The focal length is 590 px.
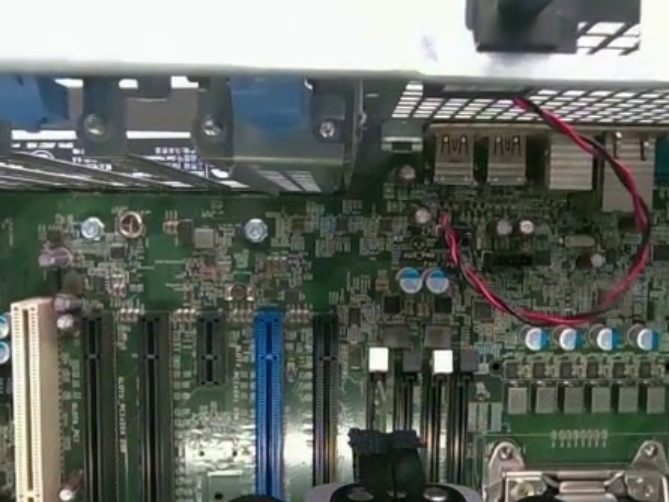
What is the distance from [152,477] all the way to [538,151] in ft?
0.598

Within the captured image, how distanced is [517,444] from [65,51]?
0.679 ft

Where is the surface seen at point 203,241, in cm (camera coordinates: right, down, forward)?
(-4.7, -0.3, 21.7)

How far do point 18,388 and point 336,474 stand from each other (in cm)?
11.6

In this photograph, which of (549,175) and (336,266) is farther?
(336,266)

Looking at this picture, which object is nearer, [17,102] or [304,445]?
[17,102]

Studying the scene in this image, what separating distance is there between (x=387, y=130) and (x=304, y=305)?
7.2 centimetres

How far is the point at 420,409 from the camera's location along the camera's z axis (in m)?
0.218

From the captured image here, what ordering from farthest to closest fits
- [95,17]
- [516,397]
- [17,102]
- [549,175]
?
[516,397] → [549,175] → [17,102] → [95,17]

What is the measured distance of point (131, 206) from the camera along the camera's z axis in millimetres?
218

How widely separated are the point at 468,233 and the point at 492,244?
0.010 metres

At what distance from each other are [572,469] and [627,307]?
65 millimetres

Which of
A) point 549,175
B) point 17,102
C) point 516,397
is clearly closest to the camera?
point 17,102

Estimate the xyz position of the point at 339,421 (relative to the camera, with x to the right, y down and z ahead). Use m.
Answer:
(0.002, 0.064, 0.219)

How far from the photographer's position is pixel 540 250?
218mm

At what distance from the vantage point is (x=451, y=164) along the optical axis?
0.200 meters

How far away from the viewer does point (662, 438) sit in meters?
0.220

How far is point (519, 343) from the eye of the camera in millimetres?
219

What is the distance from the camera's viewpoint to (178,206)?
218mm

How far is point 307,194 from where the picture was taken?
0.217 m

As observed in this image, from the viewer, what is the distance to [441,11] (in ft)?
0.216

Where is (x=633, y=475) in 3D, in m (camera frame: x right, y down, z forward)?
(0.113, 0.085, 0.215)

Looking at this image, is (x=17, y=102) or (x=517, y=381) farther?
(x=517, y=381)
